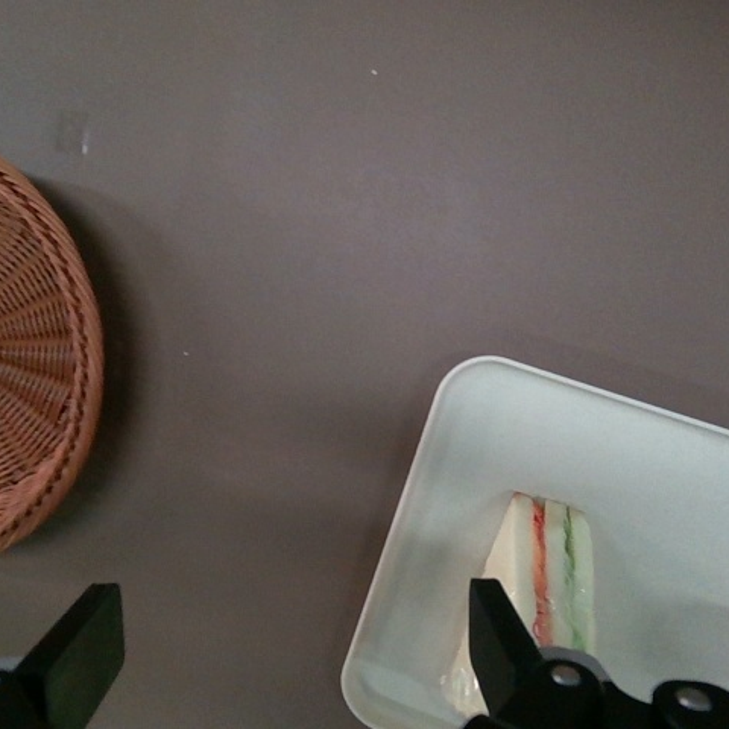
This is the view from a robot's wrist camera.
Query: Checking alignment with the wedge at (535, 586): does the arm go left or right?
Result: Confirmed: right.
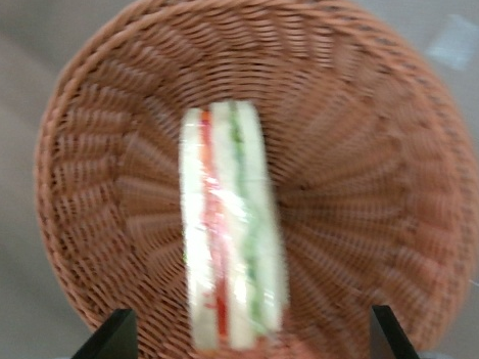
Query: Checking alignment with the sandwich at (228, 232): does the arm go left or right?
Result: Confirmed: left.
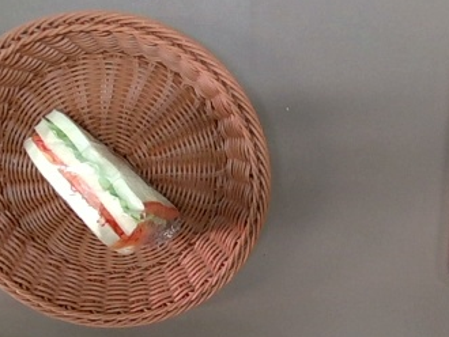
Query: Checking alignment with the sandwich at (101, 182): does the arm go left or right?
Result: Confirmed: left.
